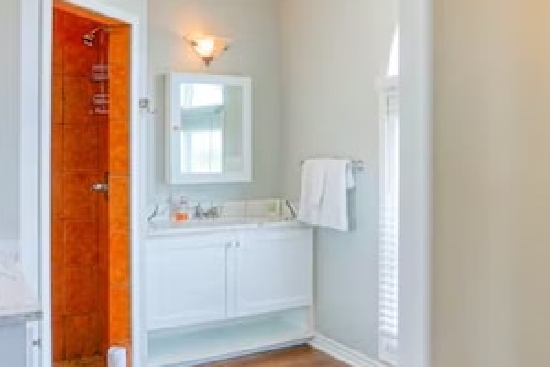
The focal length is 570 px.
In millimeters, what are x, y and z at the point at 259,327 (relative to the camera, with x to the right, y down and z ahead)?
(-103, 1070, 4343)

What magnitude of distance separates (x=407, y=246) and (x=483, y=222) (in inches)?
8.9

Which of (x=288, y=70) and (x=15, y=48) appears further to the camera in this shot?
(x=288, y=70)

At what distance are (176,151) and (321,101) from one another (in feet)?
3.50

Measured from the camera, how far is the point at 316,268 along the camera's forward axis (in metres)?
4.14

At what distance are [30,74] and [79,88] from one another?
1.40 metres

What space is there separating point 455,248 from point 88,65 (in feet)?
10.3

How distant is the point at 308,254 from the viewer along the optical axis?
13.6 feet

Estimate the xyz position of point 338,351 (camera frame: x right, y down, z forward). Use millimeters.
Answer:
(438, 1127, 3886)

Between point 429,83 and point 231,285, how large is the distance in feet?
8.94

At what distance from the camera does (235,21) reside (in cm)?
427

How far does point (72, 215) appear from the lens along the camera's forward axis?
3884 millimetres

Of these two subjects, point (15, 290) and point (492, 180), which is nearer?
point (492, 180)

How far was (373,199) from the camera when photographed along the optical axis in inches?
139

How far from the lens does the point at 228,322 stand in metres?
4.04

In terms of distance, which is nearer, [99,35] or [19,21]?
[19,21]

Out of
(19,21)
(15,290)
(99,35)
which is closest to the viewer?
(15,290)

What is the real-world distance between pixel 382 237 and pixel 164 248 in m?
1.35

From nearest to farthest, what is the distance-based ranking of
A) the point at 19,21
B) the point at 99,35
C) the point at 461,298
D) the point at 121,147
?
1. the point at 461,298
2. the point at 19,21
3. the point at 121,147
4. the point at 99,35

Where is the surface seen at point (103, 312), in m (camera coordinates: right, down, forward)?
(-1.12, 0.85, 3.92)

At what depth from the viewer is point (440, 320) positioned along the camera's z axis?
1401 millimetres

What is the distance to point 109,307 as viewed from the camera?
3.45m

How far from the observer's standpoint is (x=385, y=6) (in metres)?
3.34
